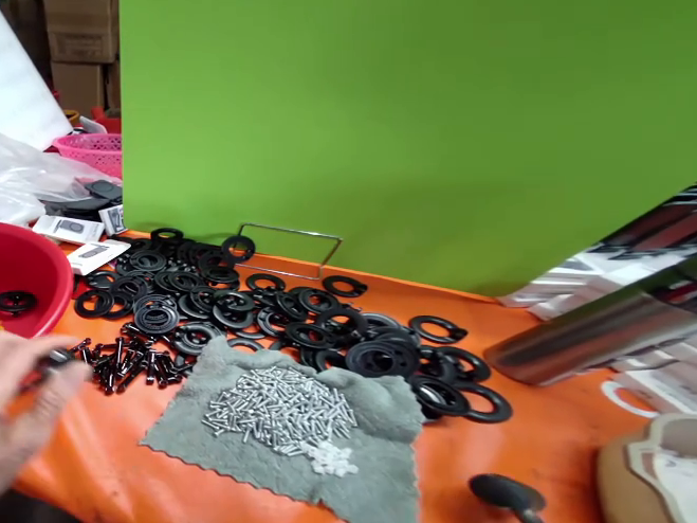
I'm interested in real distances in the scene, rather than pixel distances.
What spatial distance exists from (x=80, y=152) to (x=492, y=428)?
0.89 m

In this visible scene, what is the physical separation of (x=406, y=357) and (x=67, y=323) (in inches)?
16.17

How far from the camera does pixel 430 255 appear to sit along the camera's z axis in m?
0.66

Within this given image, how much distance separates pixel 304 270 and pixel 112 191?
1.319ft

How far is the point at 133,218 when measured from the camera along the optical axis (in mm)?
528

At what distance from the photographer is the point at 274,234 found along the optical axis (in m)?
0.59

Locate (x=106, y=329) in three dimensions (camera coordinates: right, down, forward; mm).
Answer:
(-263, 104, 349)

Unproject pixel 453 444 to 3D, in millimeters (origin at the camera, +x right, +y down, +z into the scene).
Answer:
(99, 238, 423)

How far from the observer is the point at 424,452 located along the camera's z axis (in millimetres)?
394

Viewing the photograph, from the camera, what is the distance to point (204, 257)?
0.53m

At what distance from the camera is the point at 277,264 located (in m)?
0.61

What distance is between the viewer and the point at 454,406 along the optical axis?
0.45 metres

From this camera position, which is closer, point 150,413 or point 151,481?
point 151,481

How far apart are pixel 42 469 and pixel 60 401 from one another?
0.20 m

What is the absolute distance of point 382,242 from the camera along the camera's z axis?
654mm

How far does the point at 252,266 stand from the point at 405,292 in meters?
0.22

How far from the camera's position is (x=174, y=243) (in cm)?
51.9

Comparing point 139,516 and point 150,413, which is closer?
point 139,516

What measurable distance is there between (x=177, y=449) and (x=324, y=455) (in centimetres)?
13.6

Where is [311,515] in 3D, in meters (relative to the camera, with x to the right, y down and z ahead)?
(-0.012, 0.277, 0.286)
